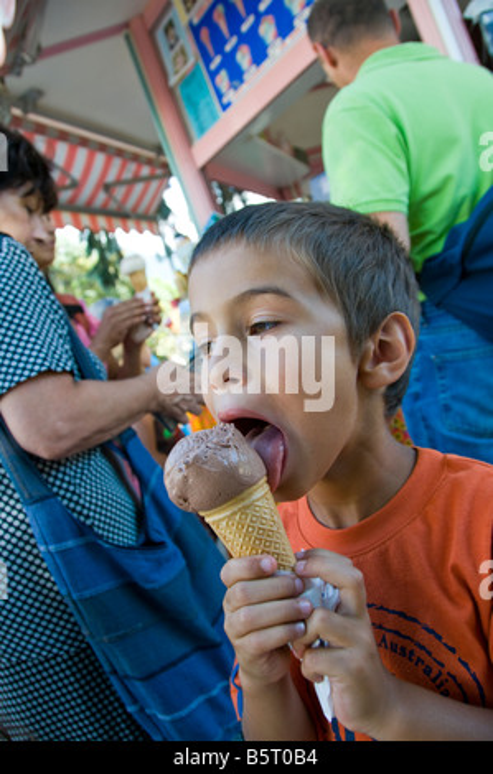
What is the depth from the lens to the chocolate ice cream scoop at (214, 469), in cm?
28.0
